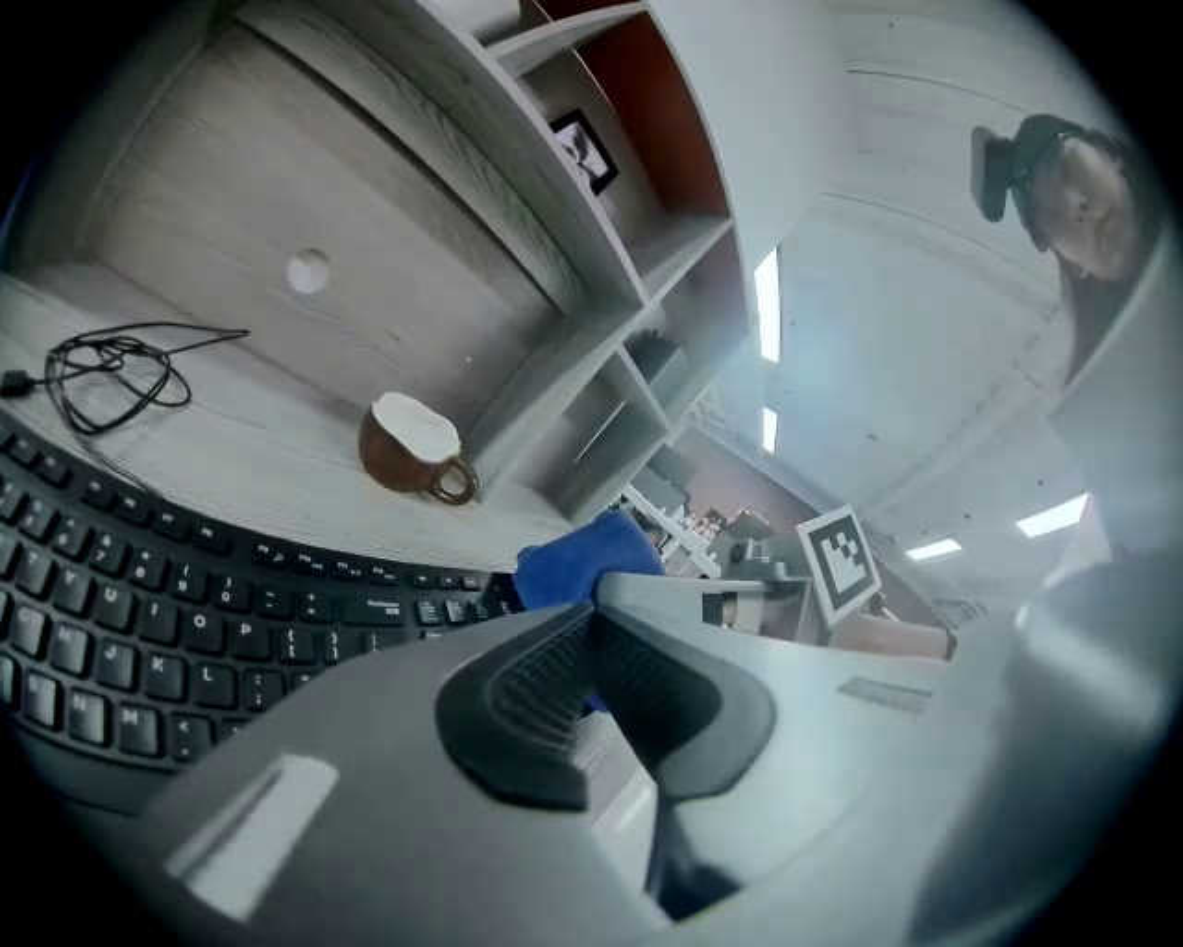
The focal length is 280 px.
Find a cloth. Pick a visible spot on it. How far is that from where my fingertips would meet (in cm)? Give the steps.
Where the fingertips would meet: at (607, 599), depth ≈ 11.0 cm
Cloth: at (586, 553), depth ≈ 18.1 cm
Ahead = object depth − fingertip depth = 18.1 − 11.0 = 7.1 cm
Right of the fingertips ≈ -0.9 cm
Down from the fingertips ≈ 0.1 cm
Distance = √(ahead² + right² + down²) = √(7.1² + (-0.9)² + 0.1²) = 7.2 cm
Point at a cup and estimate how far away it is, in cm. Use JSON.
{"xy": [411, 448], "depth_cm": 22.1}
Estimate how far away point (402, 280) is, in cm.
25.3
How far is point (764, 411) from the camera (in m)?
3.62
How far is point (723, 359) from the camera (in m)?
0.52
